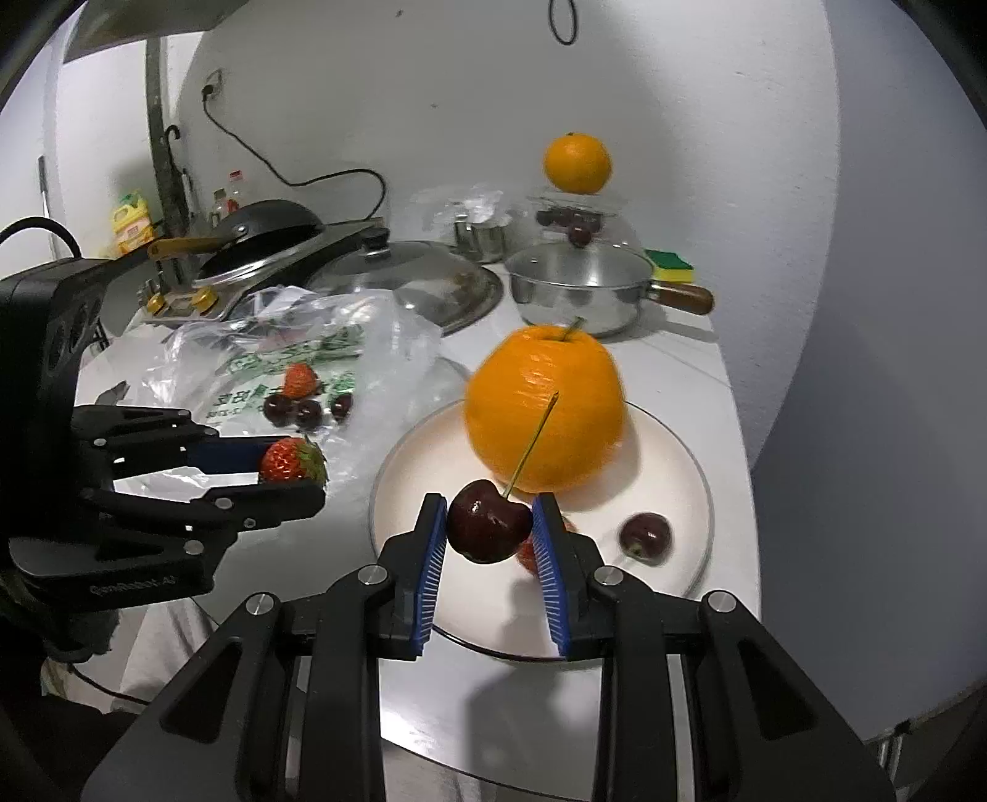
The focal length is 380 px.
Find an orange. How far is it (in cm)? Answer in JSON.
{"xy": [509, 393], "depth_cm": 18.3}
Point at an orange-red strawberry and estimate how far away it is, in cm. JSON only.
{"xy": [293, 458], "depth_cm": 15.4}
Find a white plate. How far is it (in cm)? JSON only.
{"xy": [491, 608], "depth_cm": 16.7}
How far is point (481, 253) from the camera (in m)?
0.602
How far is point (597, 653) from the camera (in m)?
0.064
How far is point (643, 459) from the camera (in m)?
0.229
